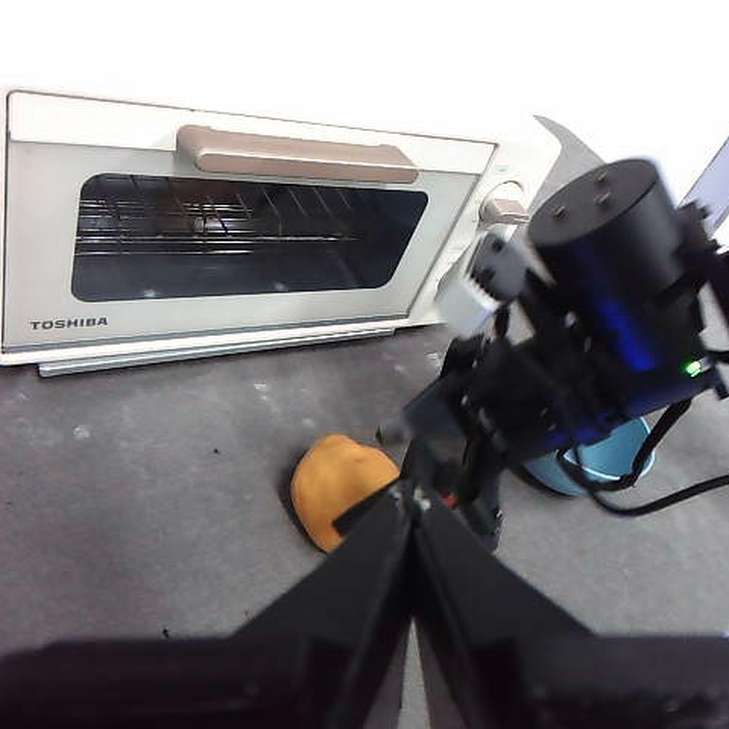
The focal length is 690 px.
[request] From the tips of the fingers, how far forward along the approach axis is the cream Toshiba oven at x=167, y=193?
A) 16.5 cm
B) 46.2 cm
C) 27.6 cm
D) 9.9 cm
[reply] C
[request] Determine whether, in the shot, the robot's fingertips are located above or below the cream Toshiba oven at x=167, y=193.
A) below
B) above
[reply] A
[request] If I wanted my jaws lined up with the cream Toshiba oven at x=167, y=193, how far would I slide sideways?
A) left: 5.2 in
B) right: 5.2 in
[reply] A
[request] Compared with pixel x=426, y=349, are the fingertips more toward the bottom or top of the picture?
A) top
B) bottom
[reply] B
